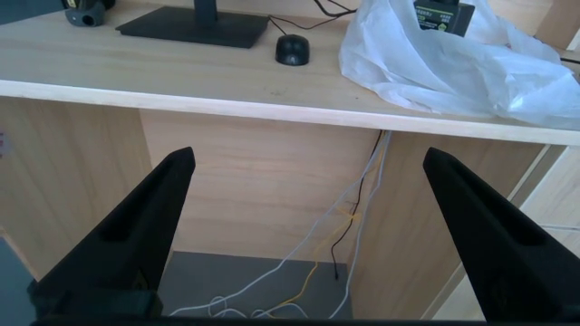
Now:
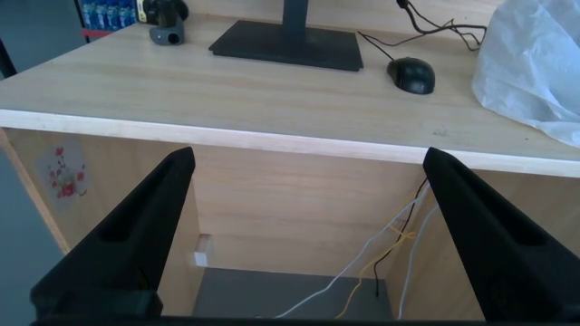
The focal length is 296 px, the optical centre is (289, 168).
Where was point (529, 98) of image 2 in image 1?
[371, 65]
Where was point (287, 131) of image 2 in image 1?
[137, 90]
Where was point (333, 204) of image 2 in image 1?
[285, 187]
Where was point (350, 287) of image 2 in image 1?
[306, 270]
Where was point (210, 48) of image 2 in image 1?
[118, 28]
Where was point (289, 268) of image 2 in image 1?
[251, 252]
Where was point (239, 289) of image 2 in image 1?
[202, 270]
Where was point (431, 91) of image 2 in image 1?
[305, 62]
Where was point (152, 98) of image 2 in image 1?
[36, 65]
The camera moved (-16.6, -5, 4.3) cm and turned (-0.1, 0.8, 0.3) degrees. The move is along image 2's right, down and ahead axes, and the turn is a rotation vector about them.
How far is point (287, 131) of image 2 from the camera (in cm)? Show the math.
In image 1: (137, 90)
Lens distortion: small
With the camera's turn undone = (137, 90) rotated by (0.1, -0.8, -0.3) degrees = (131, 90)
Disparity in x = 131 - 287 = -156 px
Pixels from centre = 131 - 289 = -158 px
Depth = (focal length · move right - pixels from centre · move ahead) / disparity = (296 · (-16.6) - (-158) · 4.3) / (-156) = (-4913.6 - (-679.4)) / (-156) = -4234.2 / (-156) = 27.1 cm
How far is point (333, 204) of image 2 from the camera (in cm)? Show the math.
In image 1: (285, 187)
Lens distortion: small
With the camera's turn undone = (285, 187) rotated by (0.1, -0.8, -0.3) degrees = (281, 187)
Disparity in x = 281 - 333 = -52 px
Pixels from centre = 281 - 289 = -8 px
Depth = (focal length · move right - pixels from centre · move ahead) / disparity = (296 · (-16.6) - (-8) · 4.3) / (-52) = (-4913.6 - (-34.4)) / (-52) = -4879.2 / (-52) = 93.8 cm
